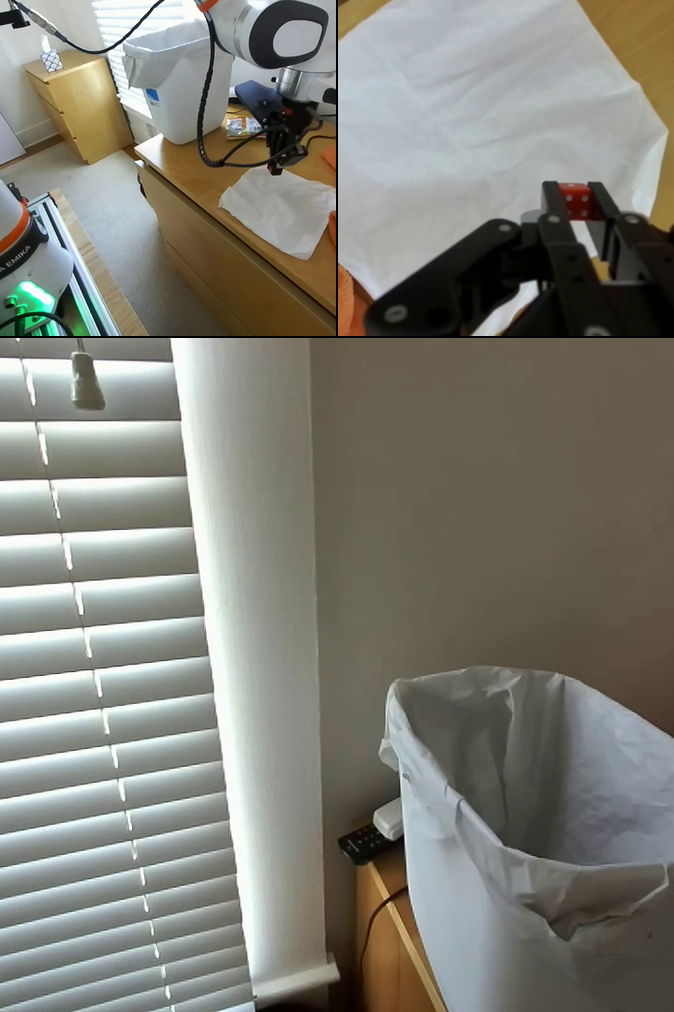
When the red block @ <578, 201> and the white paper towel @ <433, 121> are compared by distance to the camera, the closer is the red block.
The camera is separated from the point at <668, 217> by 21.4 centimeters.
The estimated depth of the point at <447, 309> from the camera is 8.5 centimeters.
